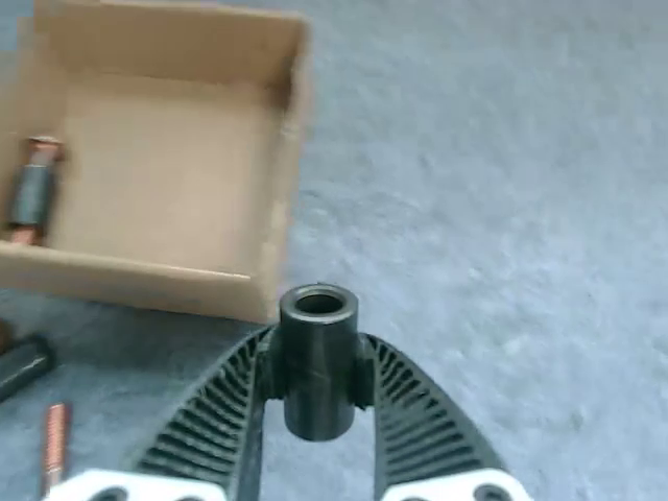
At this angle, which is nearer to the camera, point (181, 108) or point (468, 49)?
point (181, 108)

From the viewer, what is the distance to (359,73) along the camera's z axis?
30.2 centimetres

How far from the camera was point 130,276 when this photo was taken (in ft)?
0.633

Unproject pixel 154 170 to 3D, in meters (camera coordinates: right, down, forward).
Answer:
(-0.109, -0.046, 0.268)

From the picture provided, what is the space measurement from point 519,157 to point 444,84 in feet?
0.224

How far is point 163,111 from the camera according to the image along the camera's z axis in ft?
0.937

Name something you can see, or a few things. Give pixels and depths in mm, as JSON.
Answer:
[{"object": "black sleeve", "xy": [315, 365], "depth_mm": 111}, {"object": "loose sleeve", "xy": [21, 365], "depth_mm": 209}]

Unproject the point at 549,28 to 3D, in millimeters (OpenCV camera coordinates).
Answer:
(137, -150, 319)

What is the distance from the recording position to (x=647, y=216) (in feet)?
0.849

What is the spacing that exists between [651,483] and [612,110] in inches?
8.24

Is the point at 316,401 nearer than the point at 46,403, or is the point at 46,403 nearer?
the point at 316,401

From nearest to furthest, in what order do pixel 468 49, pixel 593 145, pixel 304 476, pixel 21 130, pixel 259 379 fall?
pixel 259 379
pixel 304 476
pixel 21 130
pixel 593 145
pixel 468 49

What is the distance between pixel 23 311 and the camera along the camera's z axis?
234mm

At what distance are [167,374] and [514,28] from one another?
0.992 ft

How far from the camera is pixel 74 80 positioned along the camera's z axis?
11.50 inches

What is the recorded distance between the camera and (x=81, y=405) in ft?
0.705

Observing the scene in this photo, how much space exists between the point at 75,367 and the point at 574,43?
0.352 meters

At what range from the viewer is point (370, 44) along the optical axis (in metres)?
0.313
